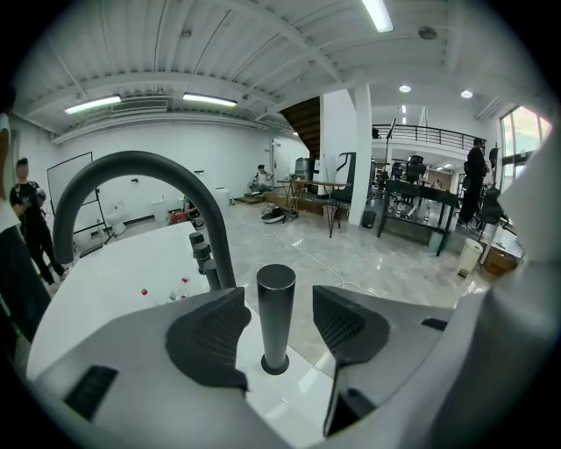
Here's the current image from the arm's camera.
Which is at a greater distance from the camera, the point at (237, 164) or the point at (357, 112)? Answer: point at (237, 164)
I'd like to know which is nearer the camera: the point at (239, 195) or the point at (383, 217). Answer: point at (383, 217)
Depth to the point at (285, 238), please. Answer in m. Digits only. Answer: 1.88
